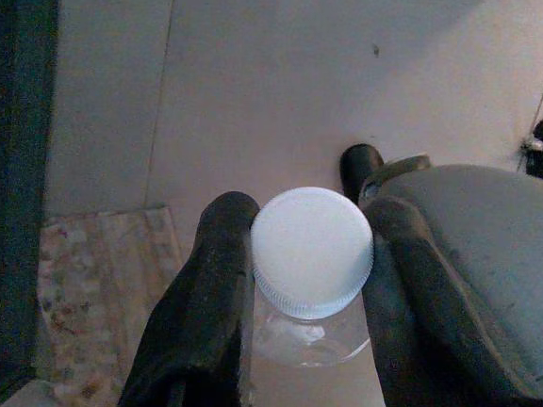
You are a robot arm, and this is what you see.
Operator: The spot at (168, 27) further away than the white ribbed cap at (310, 248)? (yes/no)
Robot: Yes.
Operator: Not the pixel distance, the real one: how far is the white ribbed cap at (310, 248) from the spot at (475, 57)? Measure in mm.
Robot: About 604mm, straight-line.
Operator: Could you estimate how far the spot at (500, 228) is from the camera? Measure in mm.
Robot: Around 121mm.
Operator: How far away from the viewer does the spot at (47, 293) sit? Measure in mm.
Robot: It's about 713mm away.
Operator: What's the as-the-crow-flies distance from the spot at (47, 293) to the spot at (392, 5)? Measure in mm.
Robot: 766mm
Operator: Camera distance of the spot at (334, 9)? Measure in mm.
Robot: I'd say 570mm.
Operator: Is the spot at (475, 57) or is the spot at (115, 309) the farther one from the camera?
Robot: The spot at (115, 309) lies farther out.
Operator: Compute the depth of the spot at (392, 5) in camera coordinates. Measure in mm.
Robot: Around 558mm.
